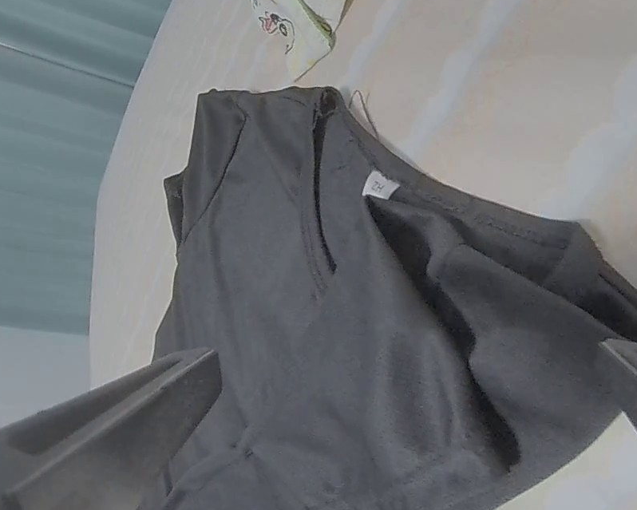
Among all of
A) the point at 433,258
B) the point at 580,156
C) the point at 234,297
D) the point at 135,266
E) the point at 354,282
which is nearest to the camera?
the point at 580,156

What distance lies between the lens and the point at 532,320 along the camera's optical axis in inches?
4.81

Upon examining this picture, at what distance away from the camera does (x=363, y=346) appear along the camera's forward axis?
176 mm

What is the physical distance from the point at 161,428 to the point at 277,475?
181 mm

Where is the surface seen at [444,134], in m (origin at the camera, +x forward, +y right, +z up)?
(0.168, 0.054, 0.051)

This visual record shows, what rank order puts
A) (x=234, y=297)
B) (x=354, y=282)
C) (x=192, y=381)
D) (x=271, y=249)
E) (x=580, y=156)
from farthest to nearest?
(x=234, y=297)
(x=271, y=249)
(x=354, y=282)
(x=580, y=156)
(x=192, y=381)

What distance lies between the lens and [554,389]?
0.380ft

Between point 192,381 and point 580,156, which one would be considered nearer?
point 192,381

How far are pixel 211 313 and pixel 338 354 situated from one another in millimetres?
169

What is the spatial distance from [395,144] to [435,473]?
0.465ft

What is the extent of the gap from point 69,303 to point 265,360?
252.5cm

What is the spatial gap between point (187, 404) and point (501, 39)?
0.551ft

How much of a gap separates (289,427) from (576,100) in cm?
21.5

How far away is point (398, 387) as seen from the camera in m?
0.15

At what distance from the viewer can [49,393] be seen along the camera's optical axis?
2115mm

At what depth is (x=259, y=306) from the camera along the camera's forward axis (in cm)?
27.8

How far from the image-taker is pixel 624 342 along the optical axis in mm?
77

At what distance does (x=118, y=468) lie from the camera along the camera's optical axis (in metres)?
0.07

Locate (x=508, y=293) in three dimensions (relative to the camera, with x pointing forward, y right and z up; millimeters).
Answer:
(130, 62, -15)

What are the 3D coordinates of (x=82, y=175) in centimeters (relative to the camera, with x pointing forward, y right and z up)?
(179.2, -109.0, 31.2)

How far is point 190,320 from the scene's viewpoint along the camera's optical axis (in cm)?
37.4

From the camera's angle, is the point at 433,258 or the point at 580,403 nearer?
the point at 580,403

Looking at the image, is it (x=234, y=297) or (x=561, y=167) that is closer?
(x=561, y=167)
